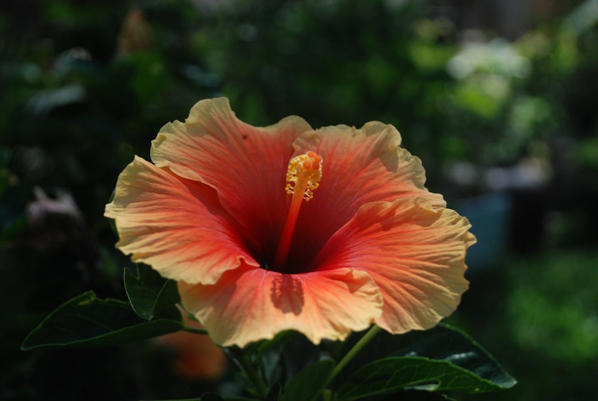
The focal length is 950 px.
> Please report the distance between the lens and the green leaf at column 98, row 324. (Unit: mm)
About 387mm.
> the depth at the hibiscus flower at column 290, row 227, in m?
About 0.399m.
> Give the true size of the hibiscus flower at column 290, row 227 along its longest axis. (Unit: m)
About 0.141m.
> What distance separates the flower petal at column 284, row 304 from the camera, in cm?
About 34.0cm.
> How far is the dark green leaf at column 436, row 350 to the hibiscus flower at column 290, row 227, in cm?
About 8.1cm.
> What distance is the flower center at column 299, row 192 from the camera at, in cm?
About 39.1cm.
